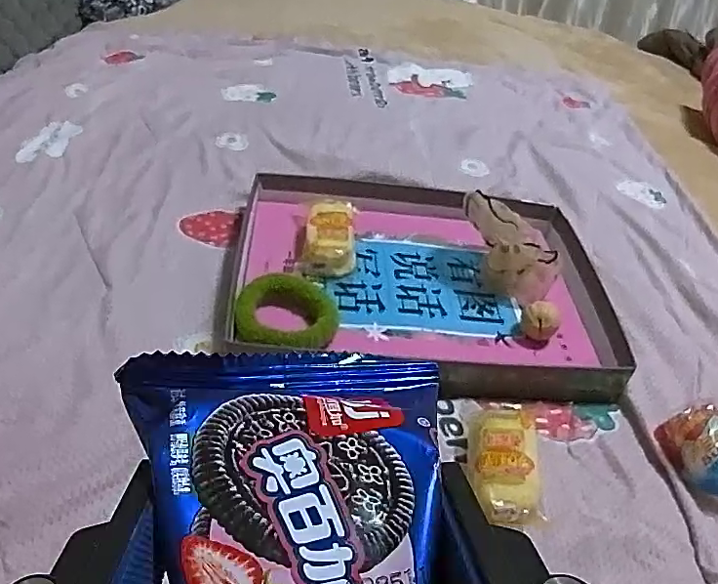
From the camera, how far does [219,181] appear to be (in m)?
0.58

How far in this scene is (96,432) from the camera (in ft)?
1.10

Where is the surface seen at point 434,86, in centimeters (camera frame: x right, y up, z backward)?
(11.9, 31.5, -88.6)

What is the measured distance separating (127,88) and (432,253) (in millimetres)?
477

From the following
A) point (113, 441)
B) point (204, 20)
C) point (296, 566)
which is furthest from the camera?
point (204, 20)

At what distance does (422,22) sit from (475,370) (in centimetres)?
111.0

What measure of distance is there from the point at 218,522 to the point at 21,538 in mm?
247

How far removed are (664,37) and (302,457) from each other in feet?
6.55

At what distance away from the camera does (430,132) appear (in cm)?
73.3

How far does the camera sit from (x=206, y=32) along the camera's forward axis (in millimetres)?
968

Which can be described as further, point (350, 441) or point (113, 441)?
point (113, 441)

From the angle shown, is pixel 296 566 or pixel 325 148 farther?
pixel 325 148

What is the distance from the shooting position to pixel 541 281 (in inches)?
19.96

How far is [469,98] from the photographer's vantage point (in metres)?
0.87

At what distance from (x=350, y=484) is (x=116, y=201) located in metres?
0.50

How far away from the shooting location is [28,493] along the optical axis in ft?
0.94

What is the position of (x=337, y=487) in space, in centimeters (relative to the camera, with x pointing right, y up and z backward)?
(-0.4, -3.5, -10.4)

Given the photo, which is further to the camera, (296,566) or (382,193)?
(382,193)

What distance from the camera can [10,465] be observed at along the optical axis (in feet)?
0.98

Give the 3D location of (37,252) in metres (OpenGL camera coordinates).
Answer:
(-0.270, 0.036, -0.457)

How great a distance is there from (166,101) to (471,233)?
418 mm

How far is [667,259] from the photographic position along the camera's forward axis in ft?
1.95

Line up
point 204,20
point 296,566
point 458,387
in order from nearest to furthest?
point 296,566 → point 458,387 → point 204,20
